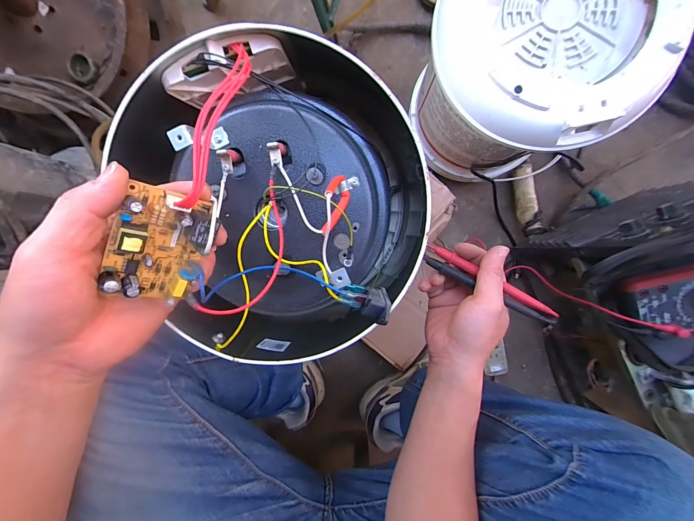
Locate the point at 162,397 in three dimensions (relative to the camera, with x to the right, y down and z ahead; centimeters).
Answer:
(-16.3, 12.0, 26.2)

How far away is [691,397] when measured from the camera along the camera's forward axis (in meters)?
0.392

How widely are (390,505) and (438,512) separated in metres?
0.057

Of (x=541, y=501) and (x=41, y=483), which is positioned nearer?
(x=41, y=483)

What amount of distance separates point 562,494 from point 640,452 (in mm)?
73

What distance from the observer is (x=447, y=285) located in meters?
0.344

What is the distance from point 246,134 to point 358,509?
17.64 inches

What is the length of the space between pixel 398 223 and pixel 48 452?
0.375m

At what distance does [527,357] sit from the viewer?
0.648m

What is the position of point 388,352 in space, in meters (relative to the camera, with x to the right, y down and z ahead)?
(0.087, 0.192, 0.621)

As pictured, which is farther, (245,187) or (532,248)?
(532,248)

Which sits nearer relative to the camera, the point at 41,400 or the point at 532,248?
the point at 41,400

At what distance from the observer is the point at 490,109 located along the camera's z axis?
13.18 inches

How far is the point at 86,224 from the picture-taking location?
0.158 metres

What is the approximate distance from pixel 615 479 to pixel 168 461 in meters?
0.374

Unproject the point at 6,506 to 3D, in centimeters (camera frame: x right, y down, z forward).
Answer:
(-21.3, 15.3, 18.6)

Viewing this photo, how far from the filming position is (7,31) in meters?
0.476

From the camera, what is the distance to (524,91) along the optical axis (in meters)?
0.314

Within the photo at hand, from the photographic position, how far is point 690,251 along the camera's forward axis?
350 millimetres

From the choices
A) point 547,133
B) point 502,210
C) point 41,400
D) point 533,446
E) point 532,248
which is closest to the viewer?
point 41,400

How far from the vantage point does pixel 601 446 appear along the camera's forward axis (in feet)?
0.864

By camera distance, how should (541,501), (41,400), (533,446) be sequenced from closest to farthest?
1. (41,400)
2. (541,501)
3. (533,446)

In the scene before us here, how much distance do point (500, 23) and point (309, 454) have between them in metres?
0.816
